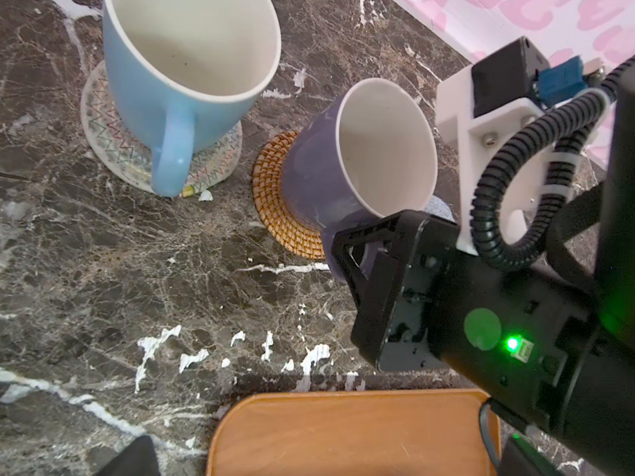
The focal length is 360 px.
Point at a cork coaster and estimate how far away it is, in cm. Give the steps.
Pixel: (301, 239)
Endpoints: (269, 140), (294, 253)
Size in the image = √((294 - 269)² + (253 - 140)²) = 116 px
Real size ≈ 9.1 cm
Depth = focal length · real size / size in the image = 360 · 9.1 / 116 = 28.2 cm
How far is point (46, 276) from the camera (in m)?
0.22
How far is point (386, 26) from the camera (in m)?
0.41
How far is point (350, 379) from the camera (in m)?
0.32
